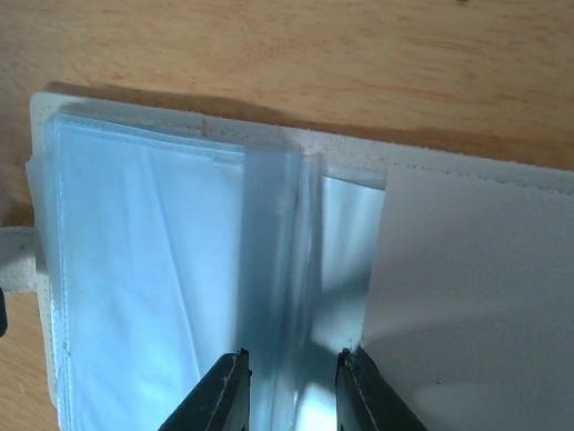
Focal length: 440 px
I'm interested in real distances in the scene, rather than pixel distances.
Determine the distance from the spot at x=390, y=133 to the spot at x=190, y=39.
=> 2.0 inches
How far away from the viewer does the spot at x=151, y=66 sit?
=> 4.1 inches
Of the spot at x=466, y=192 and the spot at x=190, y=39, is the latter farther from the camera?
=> Yes
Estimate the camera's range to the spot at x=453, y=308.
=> 3.2 inches
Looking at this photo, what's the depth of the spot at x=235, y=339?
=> 3.9 inches
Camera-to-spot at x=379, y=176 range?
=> 3.3 inches
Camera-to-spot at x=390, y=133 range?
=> 3.3 inches
